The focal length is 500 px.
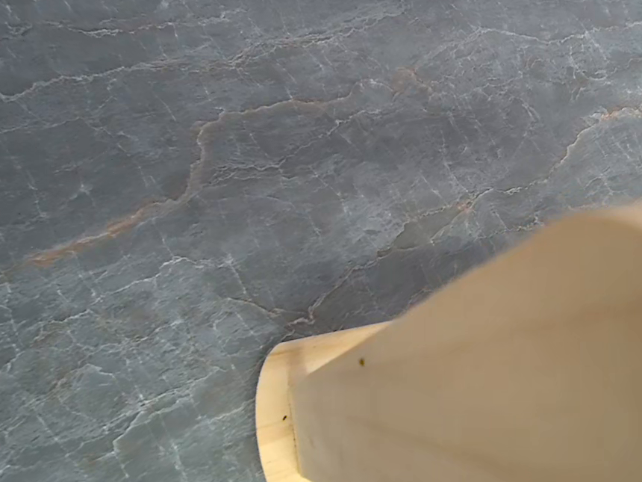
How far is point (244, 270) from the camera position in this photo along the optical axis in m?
0.309

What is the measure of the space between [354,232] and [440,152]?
0.086 metres

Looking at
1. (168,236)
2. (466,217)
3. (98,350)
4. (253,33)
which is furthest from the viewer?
(253,33)

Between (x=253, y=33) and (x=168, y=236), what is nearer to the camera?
(x=168, y=236)

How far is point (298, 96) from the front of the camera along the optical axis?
346mm

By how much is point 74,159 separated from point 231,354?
128 millimetres

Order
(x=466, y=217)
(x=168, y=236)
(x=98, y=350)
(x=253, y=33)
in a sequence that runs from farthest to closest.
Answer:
(x=253, y=33) > (x=466, y=217) > (x=168, y=236) > (x=98, y=350)

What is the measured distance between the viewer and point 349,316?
0.306 m

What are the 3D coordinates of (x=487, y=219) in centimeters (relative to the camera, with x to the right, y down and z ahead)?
(11.7, -1.5, 33.7)

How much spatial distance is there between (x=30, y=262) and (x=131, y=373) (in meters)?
0.071

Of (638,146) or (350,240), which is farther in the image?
(638,146)

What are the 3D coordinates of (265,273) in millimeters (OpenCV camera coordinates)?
(-28, 18, 309)

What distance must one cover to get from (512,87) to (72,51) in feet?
0.926

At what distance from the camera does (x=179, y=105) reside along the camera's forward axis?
13.18 inches

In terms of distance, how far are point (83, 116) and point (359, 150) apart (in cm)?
15.1

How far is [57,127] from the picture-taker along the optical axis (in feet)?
1.061

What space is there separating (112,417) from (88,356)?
0.031 meters

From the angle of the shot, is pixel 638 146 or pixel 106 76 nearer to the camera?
pixel 106 76

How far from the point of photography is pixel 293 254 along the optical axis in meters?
0.315

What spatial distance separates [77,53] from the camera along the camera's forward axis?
0.338 meters

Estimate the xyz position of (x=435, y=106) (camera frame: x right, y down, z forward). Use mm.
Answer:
(84, -91, 358)

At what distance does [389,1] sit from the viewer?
38.0 cm

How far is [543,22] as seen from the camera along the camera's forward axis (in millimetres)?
396
